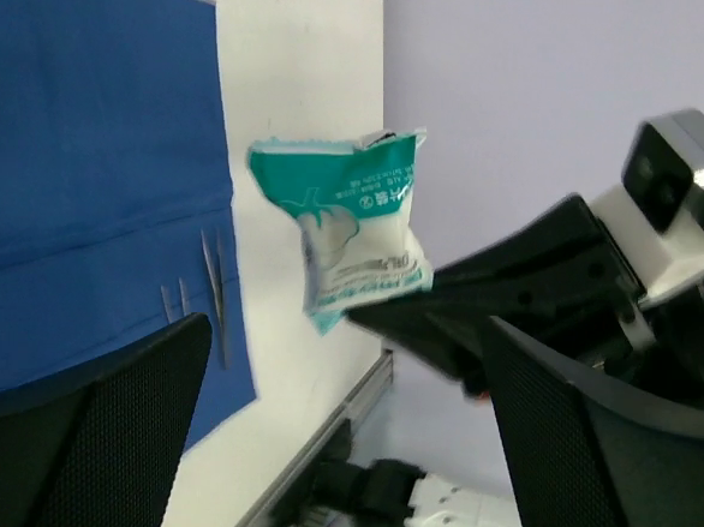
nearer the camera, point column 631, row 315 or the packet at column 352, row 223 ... The packet at column 352, row 223
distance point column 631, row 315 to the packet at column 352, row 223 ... 13.7 centimeters
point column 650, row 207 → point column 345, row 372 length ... 49.8 centimeters
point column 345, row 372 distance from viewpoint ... 65.0 centimeters
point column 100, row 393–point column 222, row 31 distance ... 37.4 centimeters
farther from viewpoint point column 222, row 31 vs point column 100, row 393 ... Point column 222, row 31
